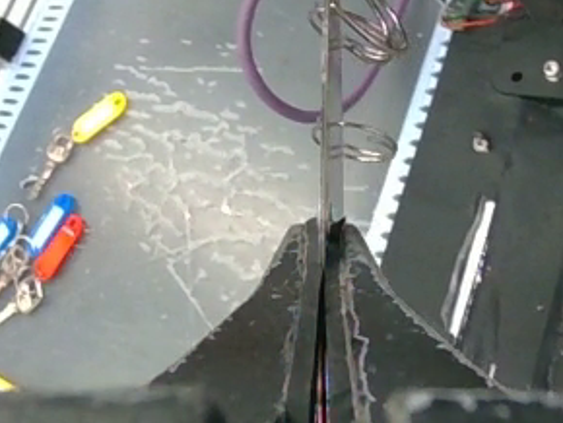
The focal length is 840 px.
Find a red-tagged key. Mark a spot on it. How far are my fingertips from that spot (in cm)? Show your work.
Where the fingertips would meet: at (324, 241), depth ≈ 15.0 cm
Red-tagged key: at (55, 255), depth ≈ 55.9 cm
Ahead = object depth − fingertip depth = 55.9 − 15.0 = 40.9 cm
Right of the fingertips ≈ -18.4 cm
Down from the fingertips ≈ 5.6 cm
Straight-line distance = √(ahead² + right² + down²) = √(40.9² + (-18.4)² + 5.6²) = 45.2 cm
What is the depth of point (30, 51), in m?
0.68
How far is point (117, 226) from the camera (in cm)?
55.1
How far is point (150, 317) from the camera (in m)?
0.51
